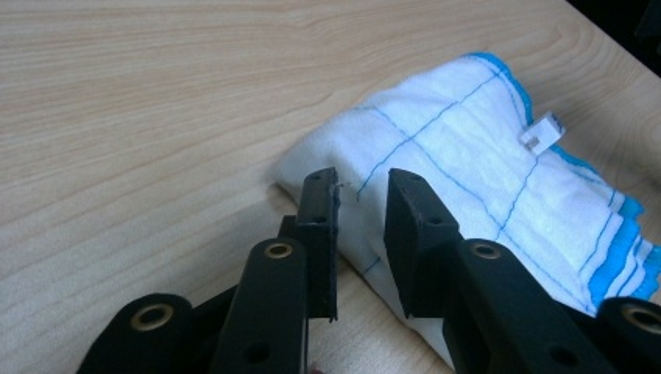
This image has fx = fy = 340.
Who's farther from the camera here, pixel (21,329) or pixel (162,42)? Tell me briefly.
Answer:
The more distant is pixel (162,42).
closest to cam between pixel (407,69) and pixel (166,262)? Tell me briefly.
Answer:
The nearer one is pixel (166,262).
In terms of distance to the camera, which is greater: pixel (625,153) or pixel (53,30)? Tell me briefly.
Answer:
Pixel (625,153) is more distant.
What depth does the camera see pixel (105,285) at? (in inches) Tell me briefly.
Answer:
Maybe 3.7 inches.
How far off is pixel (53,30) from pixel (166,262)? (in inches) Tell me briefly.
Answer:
The distance is about 4.3 inches.
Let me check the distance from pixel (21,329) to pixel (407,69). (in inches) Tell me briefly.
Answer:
Straight line: 7.9 inches.
